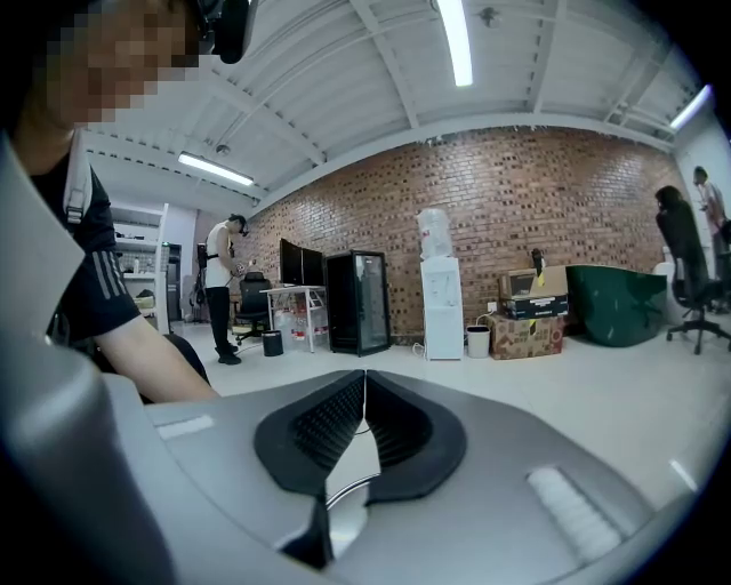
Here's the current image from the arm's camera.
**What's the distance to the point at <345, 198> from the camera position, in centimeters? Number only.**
222.3

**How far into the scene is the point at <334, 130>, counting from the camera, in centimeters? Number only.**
189.6

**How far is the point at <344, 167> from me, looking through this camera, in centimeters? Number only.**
223.2

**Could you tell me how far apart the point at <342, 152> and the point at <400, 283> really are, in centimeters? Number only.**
215.5

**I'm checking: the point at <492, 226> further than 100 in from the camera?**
No

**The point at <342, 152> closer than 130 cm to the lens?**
No

